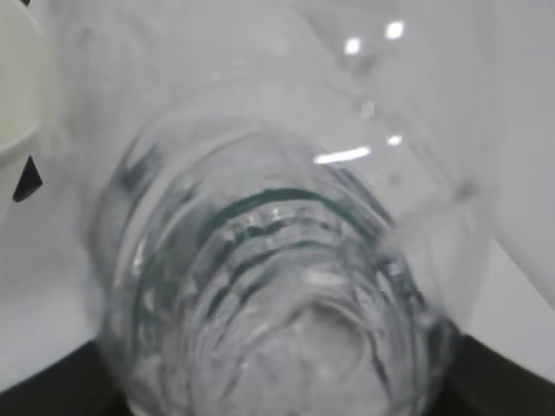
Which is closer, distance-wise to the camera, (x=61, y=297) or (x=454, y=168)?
(x=61, y=297)

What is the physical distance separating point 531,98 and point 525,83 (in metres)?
0.02

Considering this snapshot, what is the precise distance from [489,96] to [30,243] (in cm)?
42.2

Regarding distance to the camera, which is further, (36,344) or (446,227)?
(446,227)

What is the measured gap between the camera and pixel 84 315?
24.8cm

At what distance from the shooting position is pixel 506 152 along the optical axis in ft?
1.47

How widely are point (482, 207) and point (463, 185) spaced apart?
1.42 inches

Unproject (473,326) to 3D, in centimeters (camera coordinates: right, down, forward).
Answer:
(17.9, 12.3, 39.5)

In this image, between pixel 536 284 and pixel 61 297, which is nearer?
pixel 61 297

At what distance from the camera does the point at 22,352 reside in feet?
0.74

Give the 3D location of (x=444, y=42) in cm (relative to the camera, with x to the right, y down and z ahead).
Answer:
(16.8, -15.4, 43.8)

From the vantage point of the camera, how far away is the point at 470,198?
46.4 cm

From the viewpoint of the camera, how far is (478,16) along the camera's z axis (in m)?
0.41

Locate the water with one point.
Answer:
[286, 347]

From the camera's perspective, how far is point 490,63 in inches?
16.61

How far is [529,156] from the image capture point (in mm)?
437

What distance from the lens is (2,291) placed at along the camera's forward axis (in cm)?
23.5

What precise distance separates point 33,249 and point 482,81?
41.8 centimetres
